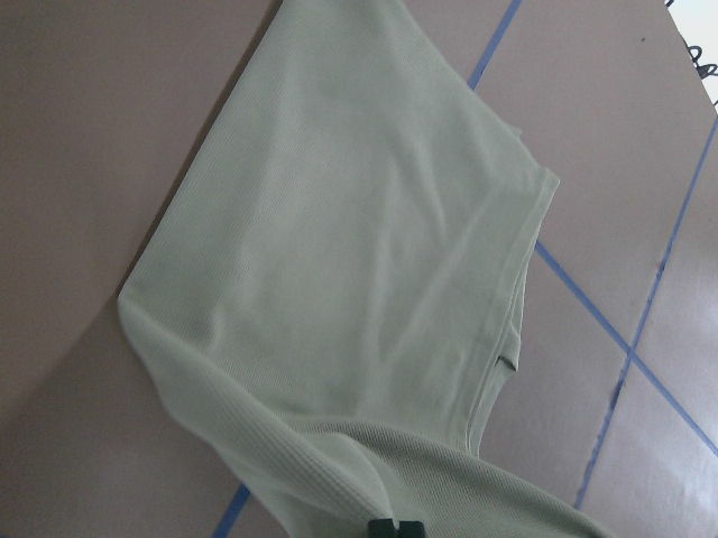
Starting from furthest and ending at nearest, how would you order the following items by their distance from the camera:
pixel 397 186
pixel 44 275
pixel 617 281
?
1. pixel 617 281
2. pixel 397 186
3. pixel 44 275

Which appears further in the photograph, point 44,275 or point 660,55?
point 660,55

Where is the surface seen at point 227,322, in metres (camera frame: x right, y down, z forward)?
(-0.086, 0.033, 0.338)

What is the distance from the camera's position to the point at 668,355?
69.5 cm

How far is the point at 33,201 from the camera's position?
288mm

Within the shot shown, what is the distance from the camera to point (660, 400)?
26.93 inches

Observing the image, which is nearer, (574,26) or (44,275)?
(44,275)

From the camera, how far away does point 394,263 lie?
0.428m

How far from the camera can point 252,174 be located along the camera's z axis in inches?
14.10

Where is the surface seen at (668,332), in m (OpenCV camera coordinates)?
(0.412, 0.081, 0.695)

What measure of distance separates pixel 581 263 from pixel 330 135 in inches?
13.42

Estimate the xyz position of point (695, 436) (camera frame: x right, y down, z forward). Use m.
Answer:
(0.478, 0.235, 0.740)

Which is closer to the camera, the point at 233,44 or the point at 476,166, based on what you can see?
the point at 233,44

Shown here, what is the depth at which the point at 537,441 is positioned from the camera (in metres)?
0.538

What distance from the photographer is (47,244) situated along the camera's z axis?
292 mm

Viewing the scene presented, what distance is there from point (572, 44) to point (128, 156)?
0.486m

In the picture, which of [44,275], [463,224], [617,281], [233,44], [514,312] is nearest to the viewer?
[44,275]

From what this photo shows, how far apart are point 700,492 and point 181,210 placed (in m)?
0.822

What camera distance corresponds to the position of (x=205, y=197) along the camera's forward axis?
0.338 m

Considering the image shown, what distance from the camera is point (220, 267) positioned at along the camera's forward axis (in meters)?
0.337

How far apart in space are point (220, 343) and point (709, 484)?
2.603 feet

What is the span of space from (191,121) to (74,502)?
0.787 ft

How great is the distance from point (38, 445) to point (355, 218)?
252 millimetres
